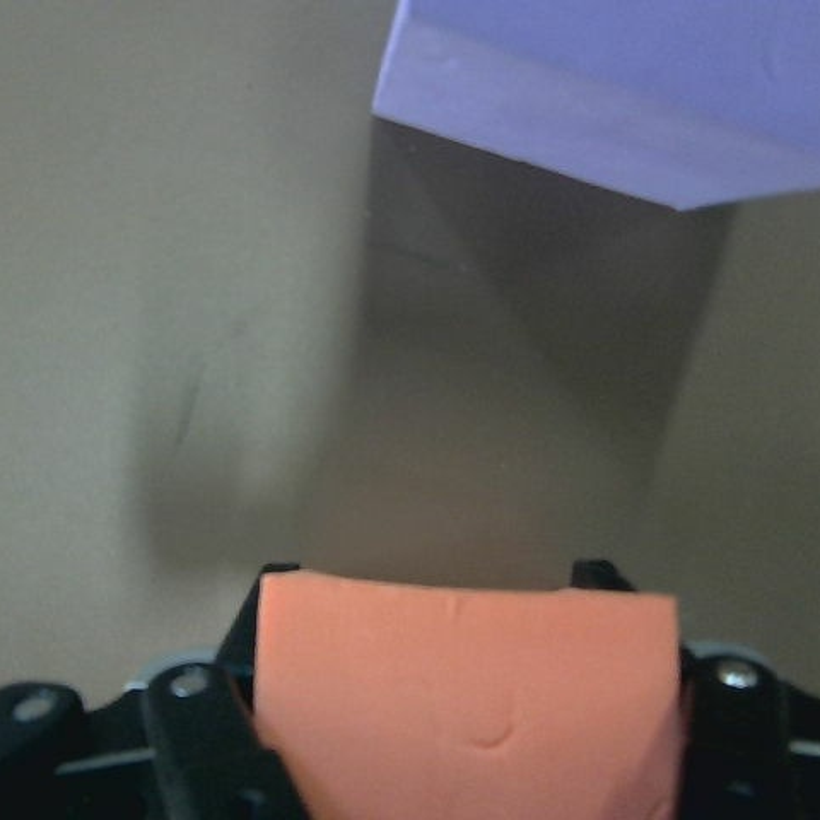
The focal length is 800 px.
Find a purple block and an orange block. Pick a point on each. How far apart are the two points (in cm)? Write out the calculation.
Purple block: at (684, 103), depth ≈ 9.3 cm
Orange block: at (410, 701), depth ≈ 11.2 cm
Gap across the image ≈ 8.3 cm
Depth gap = 11.2 - 9.3 = 1.9 cm
Total distance = sqrt(gap across the image^2 + depth gap^2) = sqrt(8.3^2 + 1.9^2) = 8.5 cm
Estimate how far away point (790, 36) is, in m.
0.09
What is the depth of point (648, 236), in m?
0.16
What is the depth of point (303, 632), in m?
0.11
